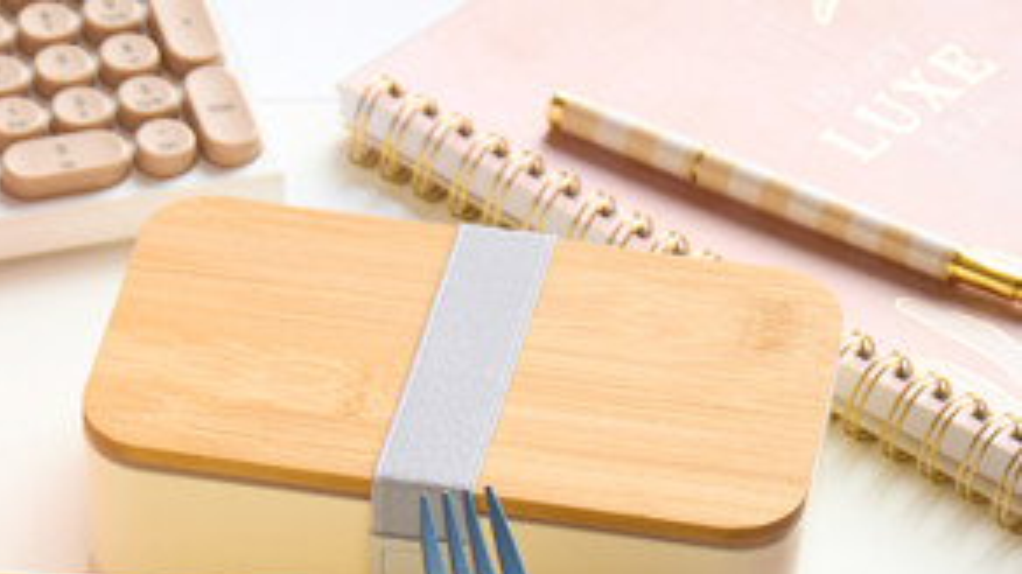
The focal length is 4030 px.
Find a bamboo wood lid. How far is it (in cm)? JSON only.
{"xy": [575, 404], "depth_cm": 106.5}
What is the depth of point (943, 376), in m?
1.133
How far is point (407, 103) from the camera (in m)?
1.224
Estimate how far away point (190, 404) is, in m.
1.069
